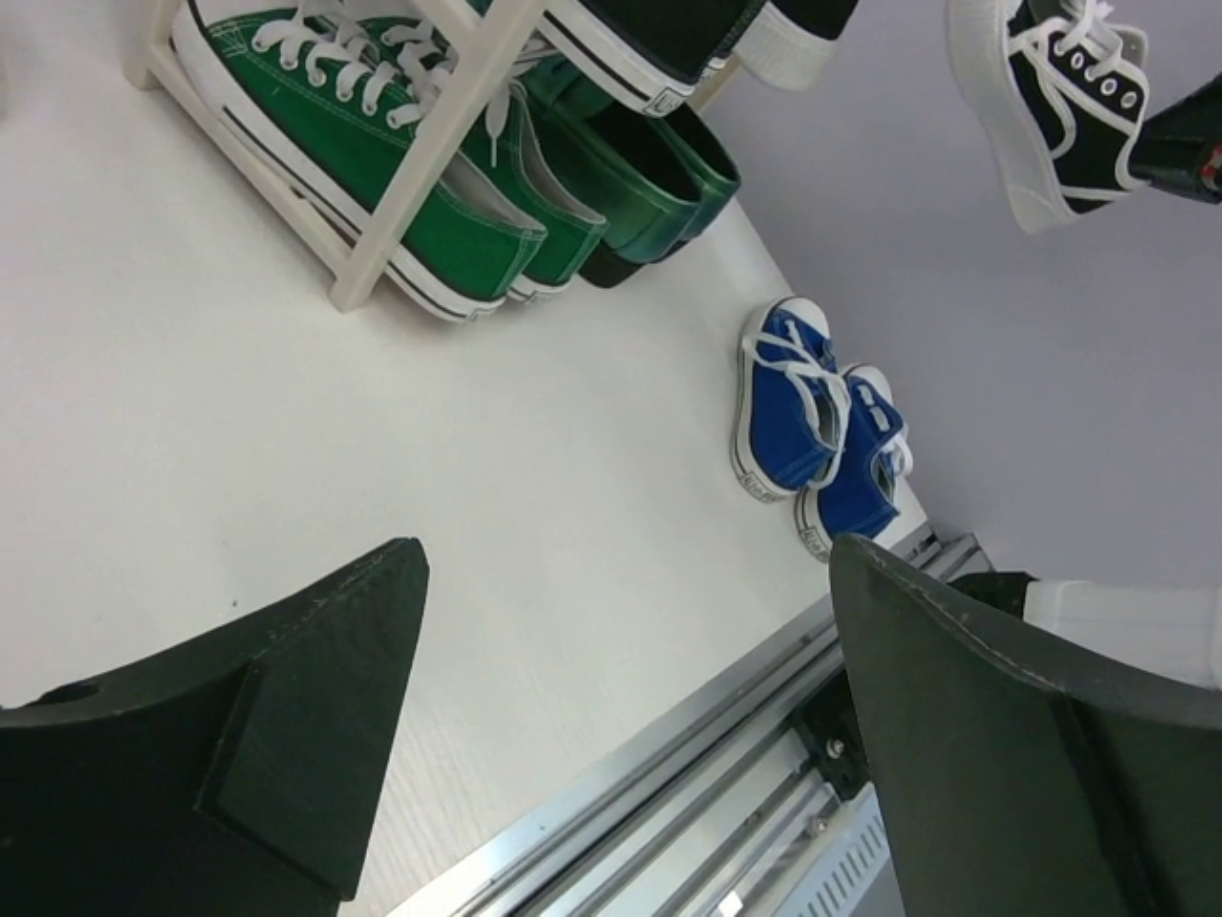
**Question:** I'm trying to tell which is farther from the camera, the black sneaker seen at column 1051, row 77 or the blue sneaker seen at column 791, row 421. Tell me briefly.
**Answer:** I think the blue sneaker.

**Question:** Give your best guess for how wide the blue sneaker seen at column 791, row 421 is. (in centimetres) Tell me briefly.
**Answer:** It measures about 9cm.

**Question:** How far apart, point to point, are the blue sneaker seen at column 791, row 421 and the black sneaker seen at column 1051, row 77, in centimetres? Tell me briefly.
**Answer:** Around 28cm, point to point.

